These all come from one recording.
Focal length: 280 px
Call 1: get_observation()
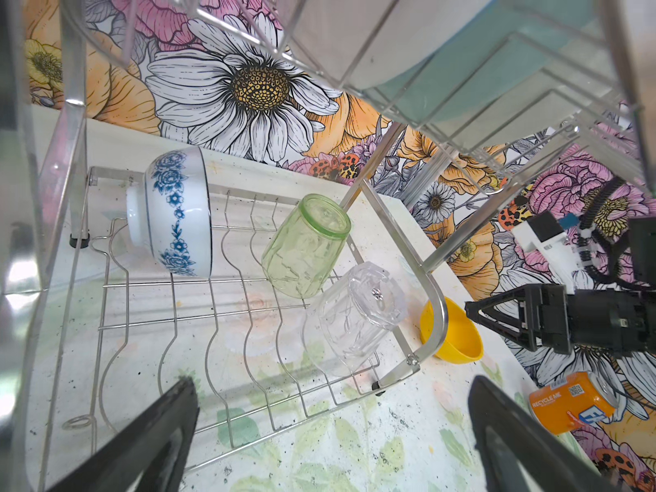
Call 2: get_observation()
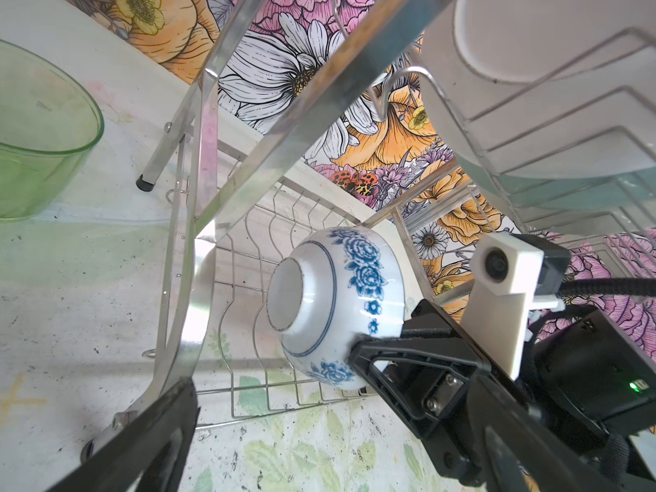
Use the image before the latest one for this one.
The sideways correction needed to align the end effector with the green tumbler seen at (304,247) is 2.8cm left.
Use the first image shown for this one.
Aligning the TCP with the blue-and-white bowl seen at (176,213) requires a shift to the left.
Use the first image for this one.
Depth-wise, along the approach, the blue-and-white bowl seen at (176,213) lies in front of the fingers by 13.7cm.
